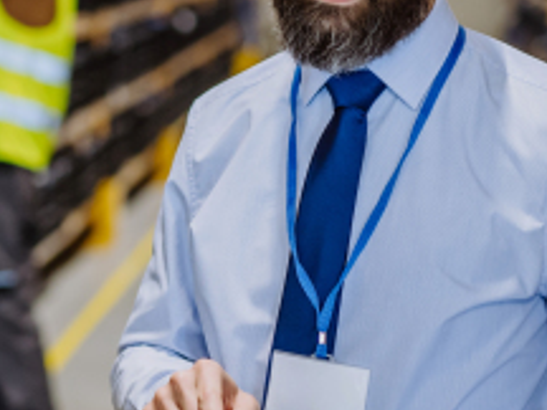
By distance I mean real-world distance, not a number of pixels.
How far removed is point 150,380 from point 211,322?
12 cm

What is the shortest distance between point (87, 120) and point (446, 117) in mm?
6571

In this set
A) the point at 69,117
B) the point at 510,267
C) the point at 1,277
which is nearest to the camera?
the point at 510,267

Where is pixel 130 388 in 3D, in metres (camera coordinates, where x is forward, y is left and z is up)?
(2.05, 0.19, -0.25)

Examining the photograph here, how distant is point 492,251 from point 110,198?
766 centimetres

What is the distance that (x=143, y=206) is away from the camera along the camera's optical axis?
1090cm

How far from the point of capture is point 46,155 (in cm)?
511

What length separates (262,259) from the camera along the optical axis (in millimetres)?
2003

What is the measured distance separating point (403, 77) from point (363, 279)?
0.28 meters

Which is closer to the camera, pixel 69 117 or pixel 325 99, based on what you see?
pixel 325 99

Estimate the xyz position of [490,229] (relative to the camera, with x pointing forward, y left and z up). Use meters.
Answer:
(1.92, -0.27, -0.03)

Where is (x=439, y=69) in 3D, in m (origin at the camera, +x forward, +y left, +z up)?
(2.03, -0.22, 0.18)

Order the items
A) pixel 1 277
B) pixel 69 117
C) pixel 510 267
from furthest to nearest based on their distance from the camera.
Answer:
pixel 69 117, pixel 1 277, pixel 510 267

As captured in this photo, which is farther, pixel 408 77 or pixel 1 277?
pixel 1 277

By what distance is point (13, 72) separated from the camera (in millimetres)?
4984

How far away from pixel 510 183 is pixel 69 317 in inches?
237

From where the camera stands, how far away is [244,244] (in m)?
2.02

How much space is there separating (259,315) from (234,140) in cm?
27

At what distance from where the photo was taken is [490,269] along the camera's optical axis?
191cm

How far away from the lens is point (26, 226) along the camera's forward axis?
511 centimetres

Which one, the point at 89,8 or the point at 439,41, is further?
the point at 89,8

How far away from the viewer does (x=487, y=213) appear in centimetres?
192

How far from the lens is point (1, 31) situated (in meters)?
5.01
